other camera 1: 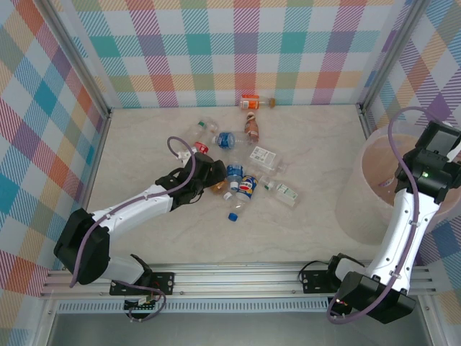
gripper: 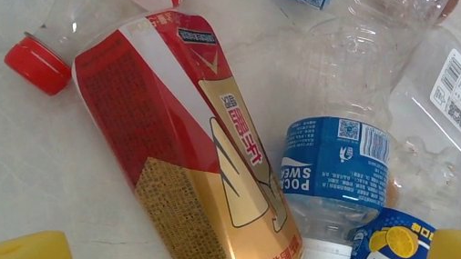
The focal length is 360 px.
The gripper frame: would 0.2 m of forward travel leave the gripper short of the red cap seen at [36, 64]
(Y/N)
N
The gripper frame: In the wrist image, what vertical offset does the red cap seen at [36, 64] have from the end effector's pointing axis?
From the hand camera's perspective, the red cap seen at [36, 64] is offset from the gripper centerline by 0.019 m up.
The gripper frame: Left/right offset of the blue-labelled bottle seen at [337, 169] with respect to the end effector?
The lateral shift required before the jaws line up with the blue-labelled bottle seen at [337, 169] is 0.049 m right.
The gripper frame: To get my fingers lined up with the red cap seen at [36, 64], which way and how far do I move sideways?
Seen from the wrist camera, the red cap seen at [36, 64] is offset from the fingertips by 0.103 m left.
